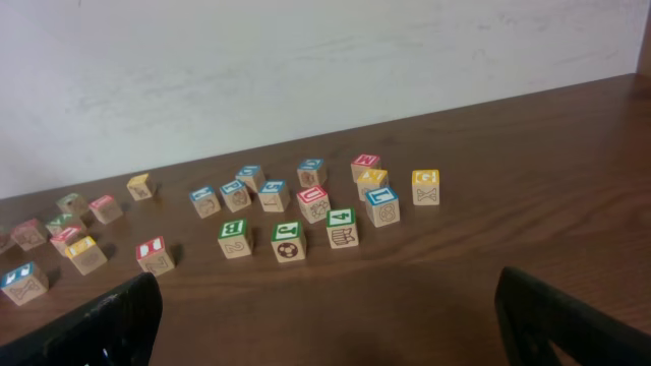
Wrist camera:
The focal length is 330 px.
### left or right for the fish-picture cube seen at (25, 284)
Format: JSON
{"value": "left"}

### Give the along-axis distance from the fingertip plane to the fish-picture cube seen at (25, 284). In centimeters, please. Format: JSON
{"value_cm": 21.4}

